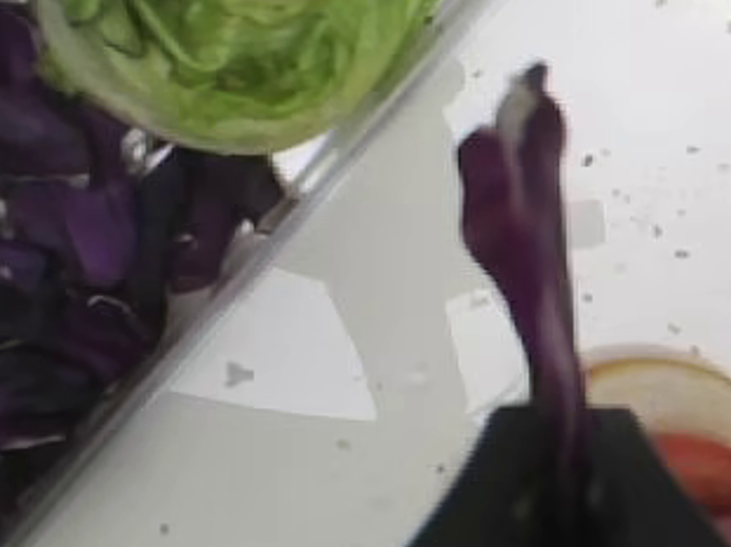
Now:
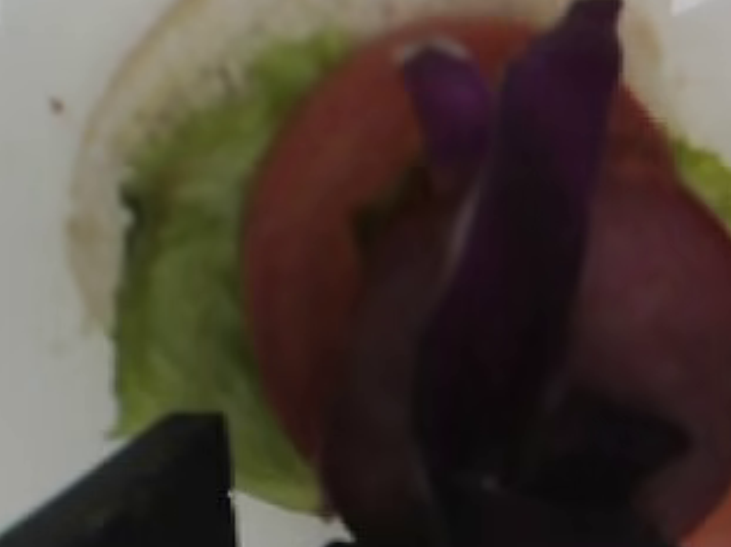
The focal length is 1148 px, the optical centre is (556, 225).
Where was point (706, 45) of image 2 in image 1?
out of view
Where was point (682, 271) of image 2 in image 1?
out of view
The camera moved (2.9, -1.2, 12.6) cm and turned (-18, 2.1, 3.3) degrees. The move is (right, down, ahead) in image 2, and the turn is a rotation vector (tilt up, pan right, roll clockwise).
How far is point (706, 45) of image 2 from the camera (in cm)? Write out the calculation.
Match in image 1: out of view, so can't triangulate
Depth ≈ 16.3 cm
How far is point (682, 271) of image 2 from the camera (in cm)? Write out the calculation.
Match in image 1: out of view, so can't triangulate
Depth ≈ 13.2 cm
